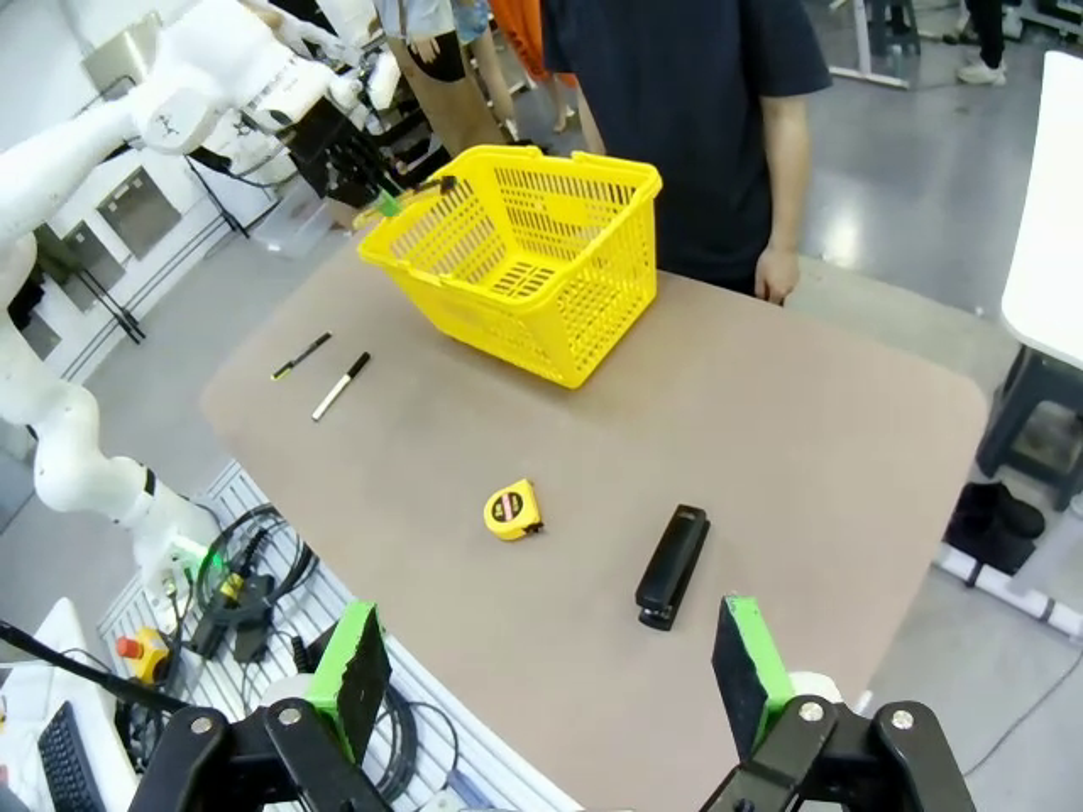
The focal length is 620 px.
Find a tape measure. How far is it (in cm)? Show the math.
Location: (513, 515)
Opposite edges: (486, 524), (535, 502)
Span in pixels = sqrt((535 - 486)^2 + (524 - 502)^2) = 54 px
True span ≈ 6.0 cm
Depth = focal length * true span / span in pixels = 620 * 6.0 / 54 = 68.9 cm
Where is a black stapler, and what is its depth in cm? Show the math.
Location: (667, 576)
Opposite edges: (647, 625), (692, 508)
Span in pixels = sqrt((692 - 647)^2 + (625 - 508)^2) = 125 px
True span ≈ 11.9 cm
Depth = focal length * true span / span in pixels = 620 * 11.9 / 125 = 59.0 cm
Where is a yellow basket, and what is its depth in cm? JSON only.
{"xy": [528, 263], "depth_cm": 94.2}
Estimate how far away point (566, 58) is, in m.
0.893
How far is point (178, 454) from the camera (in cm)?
253.6
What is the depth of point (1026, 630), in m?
1.080
